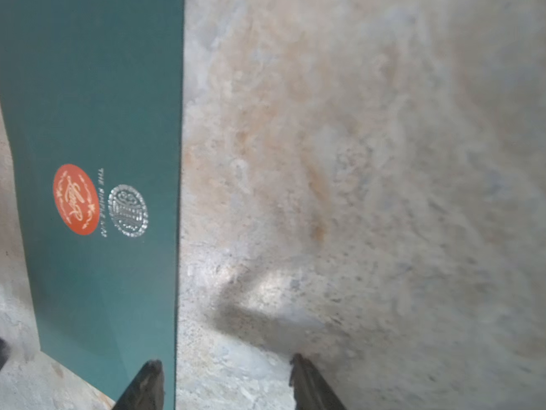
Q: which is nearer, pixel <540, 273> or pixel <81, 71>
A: The nearer one is pixel <540, 273>.
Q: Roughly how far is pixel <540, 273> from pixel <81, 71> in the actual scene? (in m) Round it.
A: I get 0.15 metres.
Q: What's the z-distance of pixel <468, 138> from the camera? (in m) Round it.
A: About 0.07 metres from the camera.
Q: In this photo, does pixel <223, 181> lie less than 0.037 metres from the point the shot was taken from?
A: no
